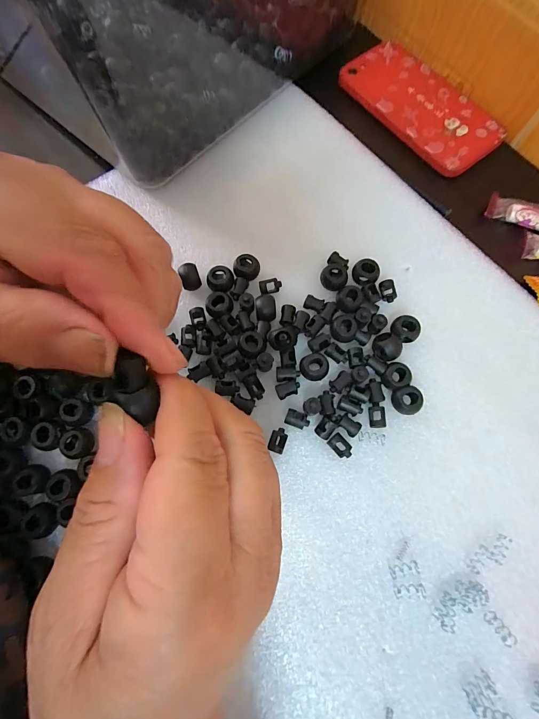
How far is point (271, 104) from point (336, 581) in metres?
0.346

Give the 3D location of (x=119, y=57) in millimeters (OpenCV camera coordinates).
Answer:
(-100, -200, 221)

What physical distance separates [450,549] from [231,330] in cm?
18.0

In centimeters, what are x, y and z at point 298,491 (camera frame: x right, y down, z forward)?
(1.7, 7.8, 19.7)

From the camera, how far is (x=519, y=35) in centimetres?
24.0

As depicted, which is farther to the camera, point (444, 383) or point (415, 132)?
point (415, 132)

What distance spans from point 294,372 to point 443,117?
255mm

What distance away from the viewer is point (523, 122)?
0.881ft

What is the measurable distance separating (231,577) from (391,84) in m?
0.378

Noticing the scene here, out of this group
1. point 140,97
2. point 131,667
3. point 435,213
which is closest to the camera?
point 131,667

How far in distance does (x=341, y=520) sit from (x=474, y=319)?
16.0 cm

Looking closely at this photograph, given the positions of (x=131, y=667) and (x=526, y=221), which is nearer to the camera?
(x=131, y=667)

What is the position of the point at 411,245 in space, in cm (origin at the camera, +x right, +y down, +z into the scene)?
(10.3, -8.3, 24.2)

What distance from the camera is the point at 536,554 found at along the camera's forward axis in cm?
18.9

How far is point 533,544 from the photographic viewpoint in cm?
19.1

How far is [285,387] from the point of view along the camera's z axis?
204mm

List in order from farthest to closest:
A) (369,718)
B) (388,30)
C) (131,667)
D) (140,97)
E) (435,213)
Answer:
(388,30) → (435,213) → (140,97) → (369,718) → (131,667)

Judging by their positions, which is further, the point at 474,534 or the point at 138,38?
the point at 138,38

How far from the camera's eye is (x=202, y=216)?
248mm

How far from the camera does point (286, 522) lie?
0.626ft

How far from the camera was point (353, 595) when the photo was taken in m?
0.182

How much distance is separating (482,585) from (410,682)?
6.2 centimetres

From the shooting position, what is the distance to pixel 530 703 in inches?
6.55
